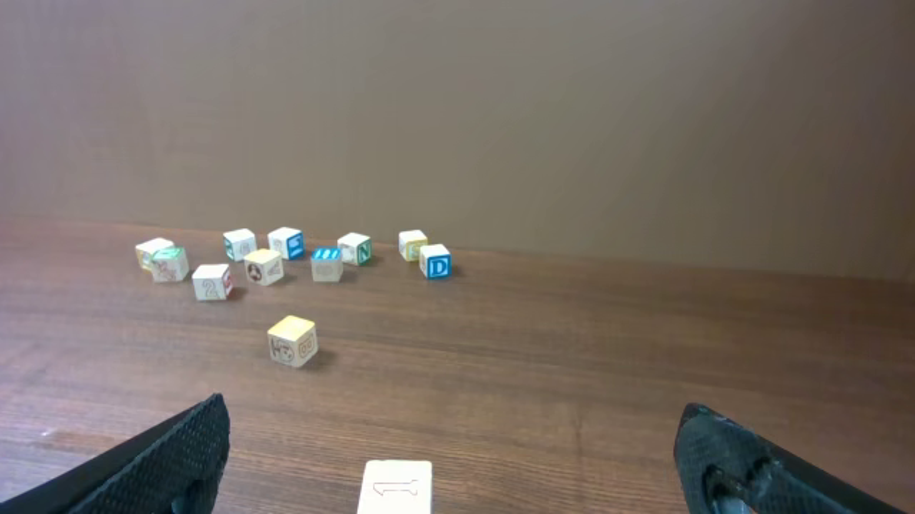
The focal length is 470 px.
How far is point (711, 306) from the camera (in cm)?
51.9
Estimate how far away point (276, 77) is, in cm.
57.7
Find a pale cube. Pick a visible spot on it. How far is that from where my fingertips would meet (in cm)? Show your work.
Where the fingertips would meet: at (452, 425), depth ≈ 9.5 cm
Pale cube: at (293, 333), depth ≈ 39.6 cm
Ahead = object depth - fingertip depth = 39.6 - 9.5 = 30.1 cm
Right of the fingertips ≈ -13.6 cm
Down from the fingertips ≈ 3.2 cm
Straight-line distance = sqrt(ahead^2 + right^2 + down^2) = sqrt(30.1^2 + (-13.6)^2 + 3.2^2) = 33.2 cm
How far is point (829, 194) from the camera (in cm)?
55.9
